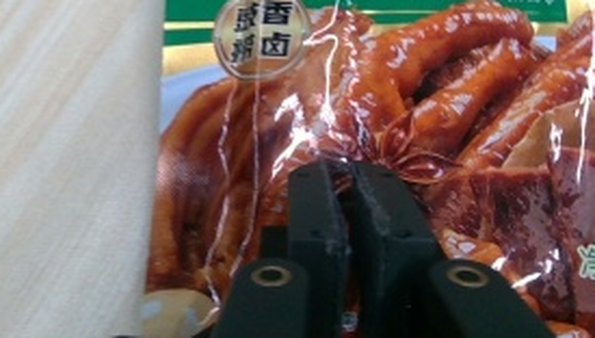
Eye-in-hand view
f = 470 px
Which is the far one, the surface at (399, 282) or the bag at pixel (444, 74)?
The bag at pixel (444, 74).
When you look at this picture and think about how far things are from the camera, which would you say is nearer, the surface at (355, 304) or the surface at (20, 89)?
The surface at (355, 304).
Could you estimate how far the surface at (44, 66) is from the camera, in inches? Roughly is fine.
5 inches.
